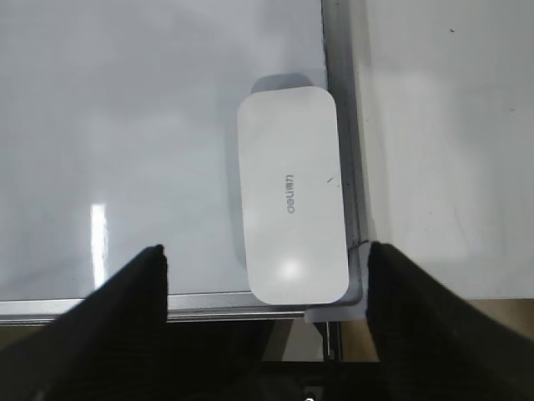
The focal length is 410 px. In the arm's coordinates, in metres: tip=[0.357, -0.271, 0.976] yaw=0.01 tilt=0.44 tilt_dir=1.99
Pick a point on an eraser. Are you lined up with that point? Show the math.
Eraser: at (292, 208)
Spot straight below the gripper: (299, 222)
Gap right in the picture: about -0.005 m
Gap up in the picture: about 0.008 m
Picture right, in the arm's axes = (cos(yaw), sin(yaw)) = (cos(0.01), sin(0.01)) = (1.000, 0.010)
Picture up, in the arm's axes = (-sin(yaw), cos(yaw)) = (-0.010, 1.000)
Move = gap right * picture right + gap up * picture up = -0.005 * (1.000, 0.010) + 0.008 * (-0.010, 1.000) = (-0.005, 0.008) m
New position = tip + move = (0.357, -0.271) + (-0.005, 0.008) = (0.352, -0.263) m
Length of the move = sqrt((-0.005)^2 + 0.008^2) = 0.009 m
Lined up (within 0.02 m)? 0.009 < 0.02, so yes
